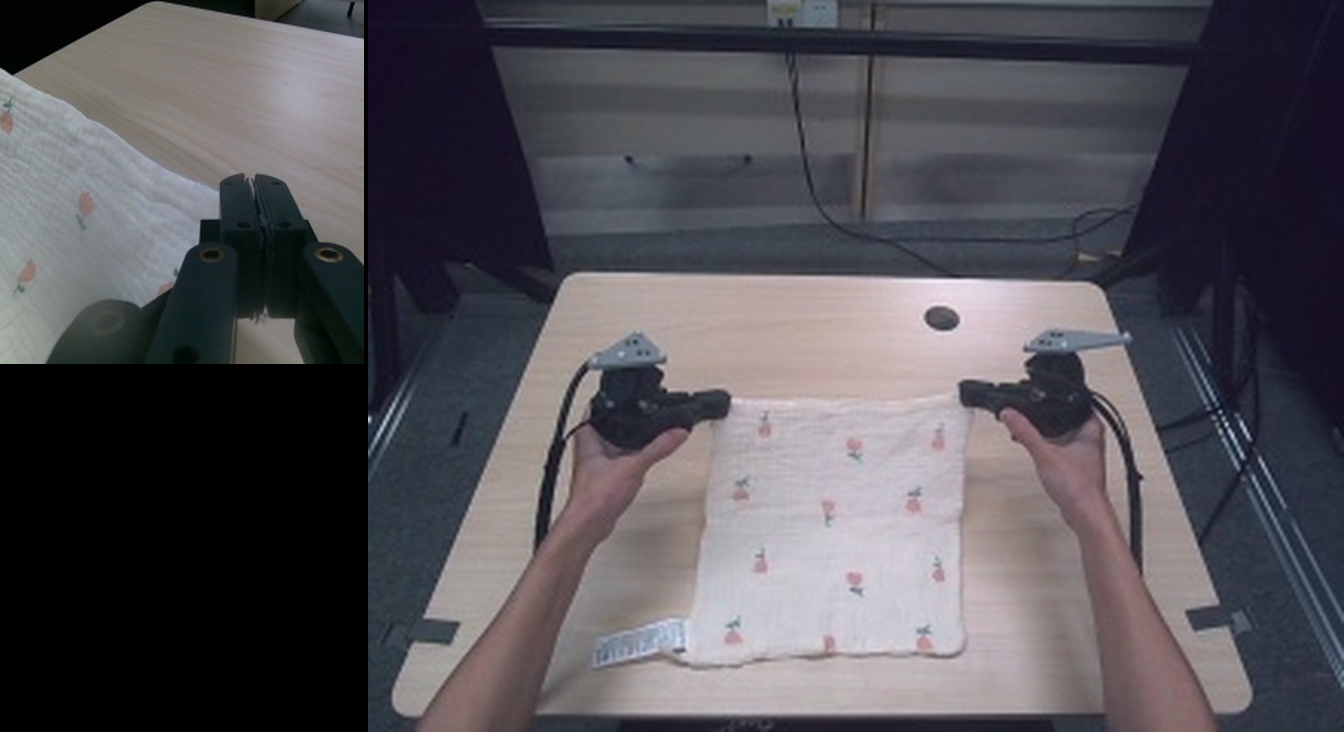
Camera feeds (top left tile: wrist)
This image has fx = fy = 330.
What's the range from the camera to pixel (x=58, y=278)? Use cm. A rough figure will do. 23 cm
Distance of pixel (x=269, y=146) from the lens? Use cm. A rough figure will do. 27 cm
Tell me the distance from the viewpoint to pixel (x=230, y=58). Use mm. 393 mm
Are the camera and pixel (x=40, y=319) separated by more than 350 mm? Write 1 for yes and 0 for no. 0
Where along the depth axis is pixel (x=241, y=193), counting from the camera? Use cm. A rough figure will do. 9 cm
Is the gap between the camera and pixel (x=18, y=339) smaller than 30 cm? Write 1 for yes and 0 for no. 1
